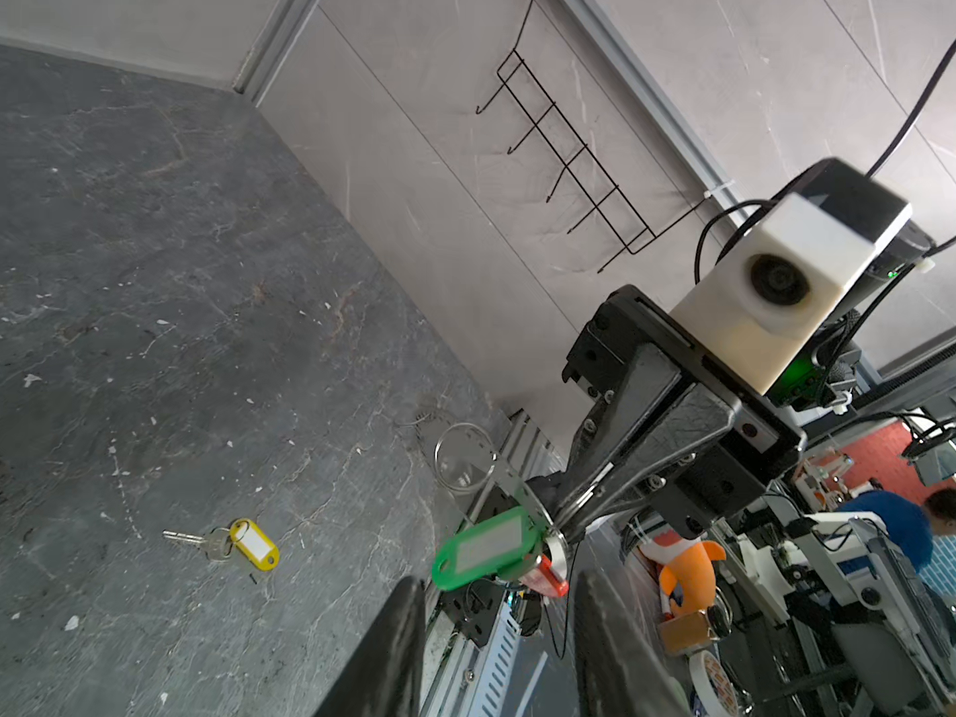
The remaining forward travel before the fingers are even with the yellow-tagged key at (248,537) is twenty-one centimetres.
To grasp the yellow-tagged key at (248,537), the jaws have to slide left.
